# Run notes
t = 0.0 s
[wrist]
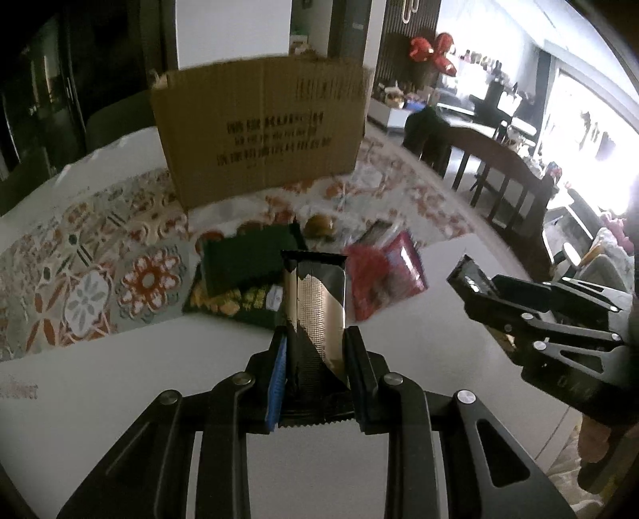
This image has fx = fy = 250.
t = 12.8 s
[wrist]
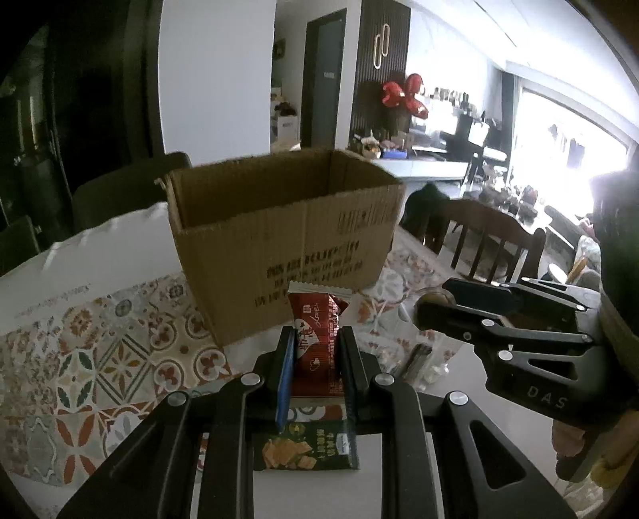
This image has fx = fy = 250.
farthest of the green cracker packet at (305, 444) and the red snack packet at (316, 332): The green cracker packet.
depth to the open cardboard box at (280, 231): 19 cm.
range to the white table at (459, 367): 24 cm.
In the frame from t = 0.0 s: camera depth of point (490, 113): 224 cm.
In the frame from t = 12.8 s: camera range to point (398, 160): 222 cm.
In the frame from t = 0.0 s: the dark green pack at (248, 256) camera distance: 19 cm.
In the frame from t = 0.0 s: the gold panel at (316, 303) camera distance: 12 cm.
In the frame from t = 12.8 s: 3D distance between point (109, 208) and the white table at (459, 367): 79 cm.
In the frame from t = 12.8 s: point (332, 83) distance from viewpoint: 227 cm.
